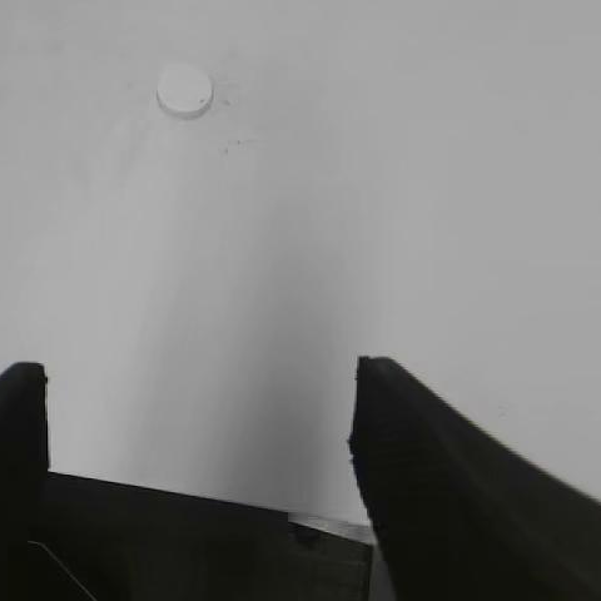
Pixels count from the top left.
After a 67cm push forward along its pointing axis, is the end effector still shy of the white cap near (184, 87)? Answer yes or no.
no
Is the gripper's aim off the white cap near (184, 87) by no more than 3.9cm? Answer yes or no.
yes
